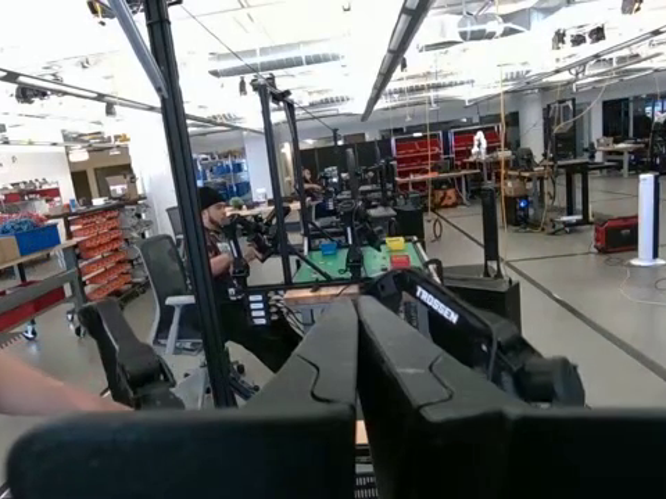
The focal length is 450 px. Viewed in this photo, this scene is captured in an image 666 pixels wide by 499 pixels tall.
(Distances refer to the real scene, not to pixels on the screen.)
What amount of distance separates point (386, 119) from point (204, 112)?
7.014 ft

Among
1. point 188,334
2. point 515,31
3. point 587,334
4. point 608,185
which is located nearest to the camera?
point 188,334

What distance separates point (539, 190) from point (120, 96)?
5.003m

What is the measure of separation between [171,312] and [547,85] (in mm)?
4865

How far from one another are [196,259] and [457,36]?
4.663 metres

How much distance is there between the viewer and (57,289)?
3998mm

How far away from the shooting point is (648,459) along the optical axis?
3.7 centimetres

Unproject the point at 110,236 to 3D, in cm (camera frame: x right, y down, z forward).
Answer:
(-258.0, -15.3, 504.7)

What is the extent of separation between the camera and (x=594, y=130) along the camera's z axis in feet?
17.705

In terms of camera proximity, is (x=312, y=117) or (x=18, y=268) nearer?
(x=18, y=268)

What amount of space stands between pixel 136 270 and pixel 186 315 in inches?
124.04

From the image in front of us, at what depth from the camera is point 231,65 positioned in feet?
15.583

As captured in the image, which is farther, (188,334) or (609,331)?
(609,331)

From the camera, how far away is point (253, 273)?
2618 millimetres

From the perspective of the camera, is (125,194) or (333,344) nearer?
(333,344)

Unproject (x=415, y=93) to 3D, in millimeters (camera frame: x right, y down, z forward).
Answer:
(942, -1805, 5269)

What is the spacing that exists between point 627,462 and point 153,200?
5.527m

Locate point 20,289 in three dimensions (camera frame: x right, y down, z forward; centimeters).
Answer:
(-261.3, 33.0, 357.9)

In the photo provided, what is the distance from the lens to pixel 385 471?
0.079 metres

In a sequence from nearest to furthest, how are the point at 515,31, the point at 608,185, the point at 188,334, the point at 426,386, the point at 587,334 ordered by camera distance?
the point at 426,386 → the point at 188,334 → the point at 587,334 → the point at 515,31 → the point at 608,185

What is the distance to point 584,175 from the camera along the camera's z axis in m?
5.394

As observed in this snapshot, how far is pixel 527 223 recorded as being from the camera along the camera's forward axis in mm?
5856

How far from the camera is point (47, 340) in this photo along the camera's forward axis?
4046 mm
